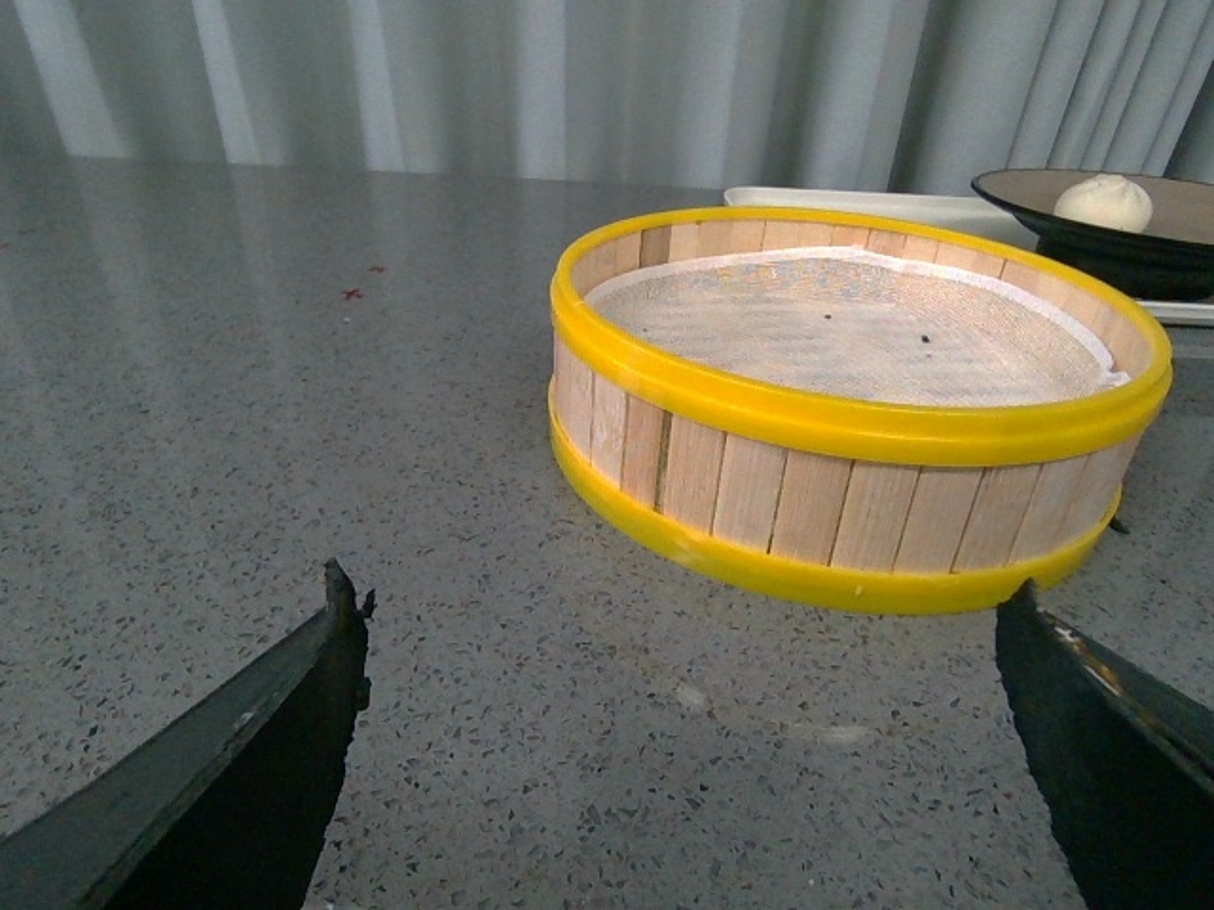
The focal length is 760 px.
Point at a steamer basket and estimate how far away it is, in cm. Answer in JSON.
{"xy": [827, 501], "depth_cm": 20.5}
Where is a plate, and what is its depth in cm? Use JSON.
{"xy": [1161, 264], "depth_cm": 40.3}
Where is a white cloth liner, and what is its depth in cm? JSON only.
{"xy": [837, 321], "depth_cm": 35.1}
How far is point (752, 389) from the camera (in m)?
0.201
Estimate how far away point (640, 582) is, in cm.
23.1
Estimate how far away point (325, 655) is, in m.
0.084
